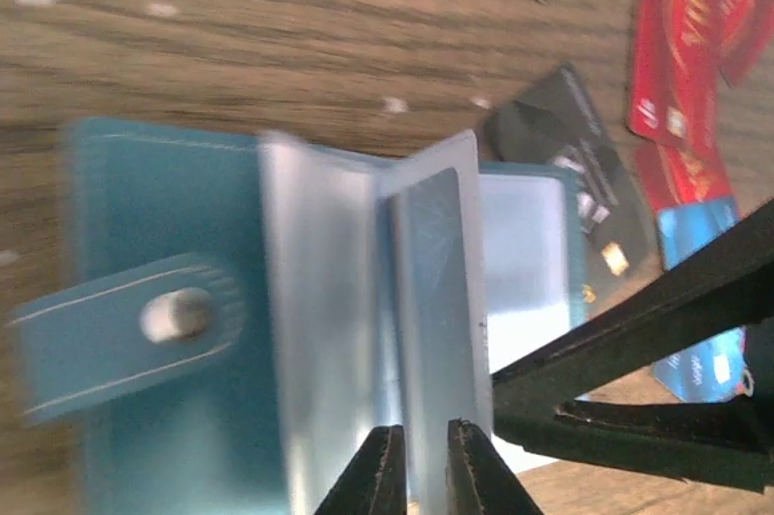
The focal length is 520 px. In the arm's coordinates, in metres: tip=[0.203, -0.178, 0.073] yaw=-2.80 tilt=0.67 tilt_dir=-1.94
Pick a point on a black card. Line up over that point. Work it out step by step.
Black card: pixel (550, 126)
Spot straight below the gripper: (348, 410)
Error right in the picture ≈ 0.084 m
Error up in the picture ≈ 0.091 m
Picture right, in the arm's axes = (cos(yaw), sin(yaw)) = (cos(-2.80), sin(-2.80)) = (-0.942, -0.335)
Picture up, in the arm's axes = (-sin(yaw), cos(yaw)) = (0.335, -0.942)
Move = error right × picture right + error up × picture up = 0.084 × (-0.942, -0.335) + 0.091 × (0.335, -0.942) = (-0.049, -0.114) m
Goal = tip + move = (0.203, -0.178) + (-0.049, -0.114) = (0.154, -0.292) m
Distance to move = √((-0.049)² + (-0.114)²) = 0.124 m
Lined up already (within 0.02 m)? 0.124 ≥ 0.02, so no
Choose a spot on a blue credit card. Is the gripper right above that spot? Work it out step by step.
Blue credit card: pixel (705, 372)
Spot straight below the gripper: (348, 410)
Error right in the picture ≈ 0.171 m
Error up in the picture ≈ -0.007 m, after correcting for the viewing angle (in raw pixels, the point is above the landing spot)
Picture right, in the arm's axes = (cos(yaw), sin(yaw)) = (cos(-2.80), sin(-2.80)) = (-0.942, -0.335)
Picture up, in the arm's axes = (-sin(yaw), cos(yaw)) = (0.335, -0.942)
Move = error right × picture right + error up × picture up = 0.171 × (-0.942, -0.335) + (-0.007) × (0.335, -0.942) = (-0.163, -0.051) m
Goal = tip + move = (0.203, -0.178) + (-0.163, -0.051) = (0.040, -0.229) m
Distance to move = √((-0.163)² + (-0.051)²) = 0.171 m
Lined up (within 0.02 m)? 0.171 ≥ 0.02, so no
